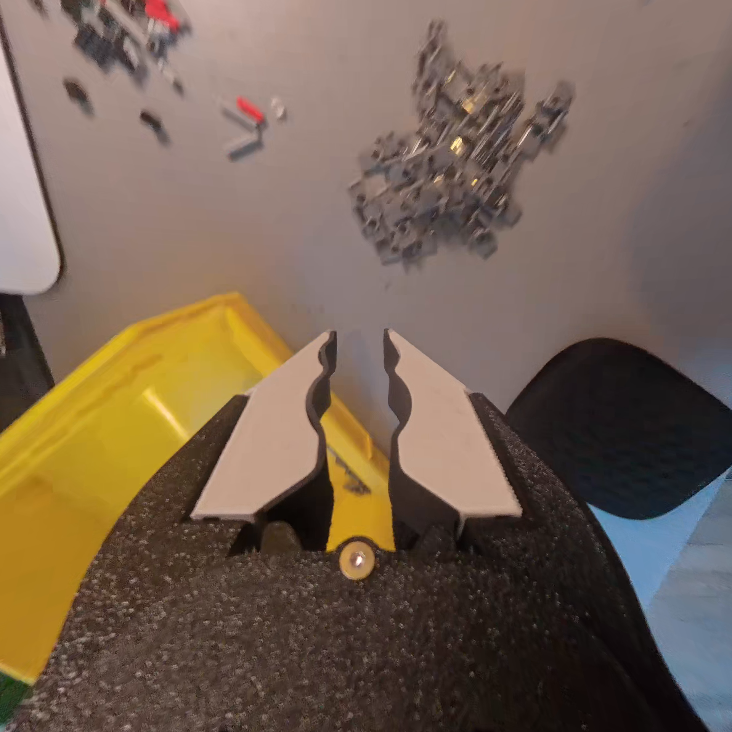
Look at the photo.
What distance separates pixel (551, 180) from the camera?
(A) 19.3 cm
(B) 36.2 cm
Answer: (A) 19.3 cm
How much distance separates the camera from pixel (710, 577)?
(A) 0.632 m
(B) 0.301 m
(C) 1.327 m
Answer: (C) 1.327 m
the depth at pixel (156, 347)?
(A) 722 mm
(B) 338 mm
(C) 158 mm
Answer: (C) 158 mm
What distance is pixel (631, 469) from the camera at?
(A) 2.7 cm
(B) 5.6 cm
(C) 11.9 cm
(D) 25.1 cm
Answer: (D) 25.1 cm
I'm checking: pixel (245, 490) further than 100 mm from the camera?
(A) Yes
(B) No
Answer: (B) No
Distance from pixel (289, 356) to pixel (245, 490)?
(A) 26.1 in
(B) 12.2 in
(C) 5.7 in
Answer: (C) 5.7 in
